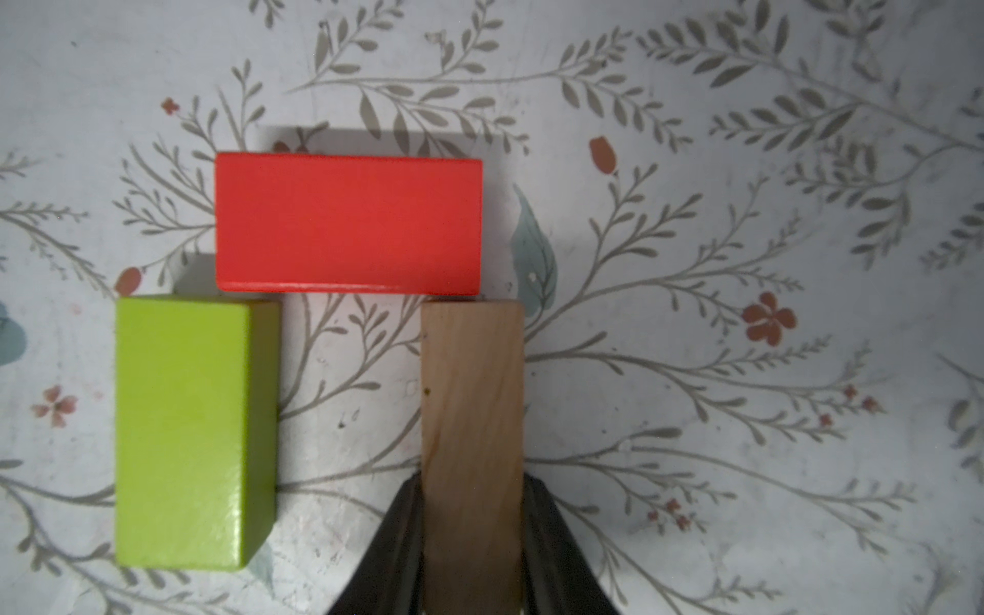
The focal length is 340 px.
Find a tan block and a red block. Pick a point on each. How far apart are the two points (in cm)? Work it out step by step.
Tan block: at (472, 426), depth ≈ 8.1 cm
Red block: at (349, 223), depth ≈ 7.8 cm
Difference in the image plane ≈ 5.2 cm
Depth difference = 8.1 − 7.8 = 0.3 cm
Straight-line distance = √(difference in the image plane² + depth difference²) = √(5.2² + 0.3²) = 5.2 cm
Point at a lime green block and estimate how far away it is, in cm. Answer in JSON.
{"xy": [193, 431], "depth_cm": 8.0}
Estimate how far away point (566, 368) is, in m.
0.10
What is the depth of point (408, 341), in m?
0.10
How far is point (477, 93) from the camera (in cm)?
9.2
